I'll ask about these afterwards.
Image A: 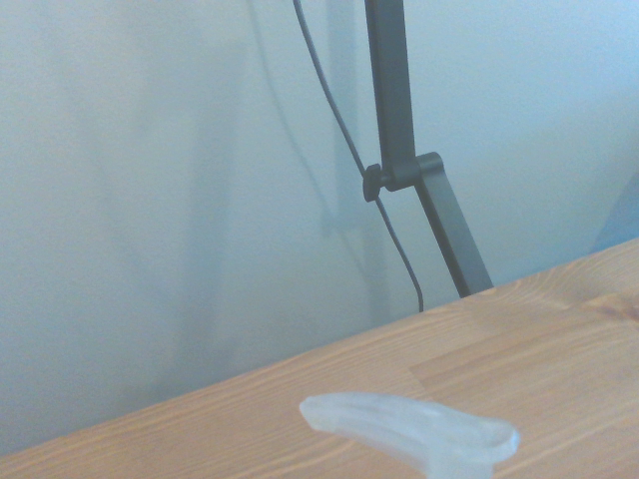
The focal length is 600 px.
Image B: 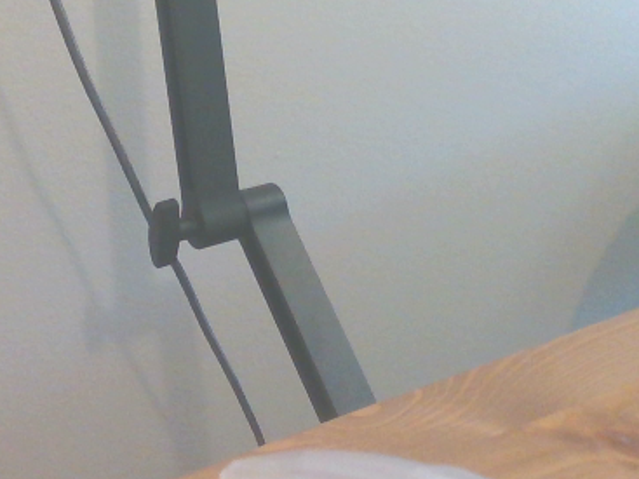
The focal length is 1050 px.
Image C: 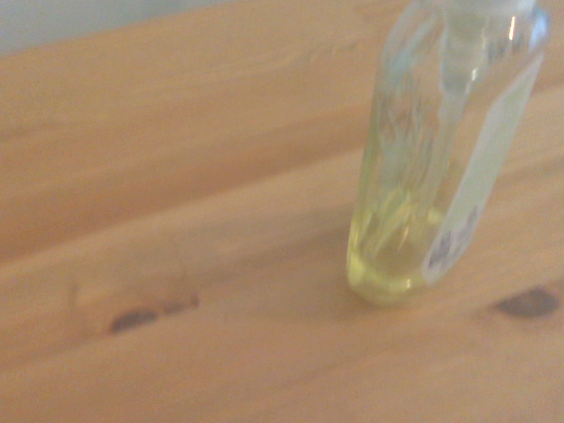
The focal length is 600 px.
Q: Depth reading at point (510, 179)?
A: It's roughly 27.6cm from the lens.
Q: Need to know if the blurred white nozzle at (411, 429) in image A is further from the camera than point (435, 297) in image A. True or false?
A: false
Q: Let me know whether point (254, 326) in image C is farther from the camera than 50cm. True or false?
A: false
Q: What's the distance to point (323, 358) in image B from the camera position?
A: It's 52.0cm away.
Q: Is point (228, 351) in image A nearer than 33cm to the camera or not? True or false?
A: false
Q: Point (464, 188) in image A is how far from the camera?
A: Maybe 79.1cm.
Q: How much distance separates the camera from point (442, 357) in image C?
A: Somewhere near 22.0cm.
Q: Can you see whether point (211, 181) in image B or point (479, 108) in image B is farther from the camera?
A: I think point (479, 108) in image B.
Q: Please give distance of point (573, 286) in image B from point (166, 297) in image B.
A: I'd say 41.6cm.
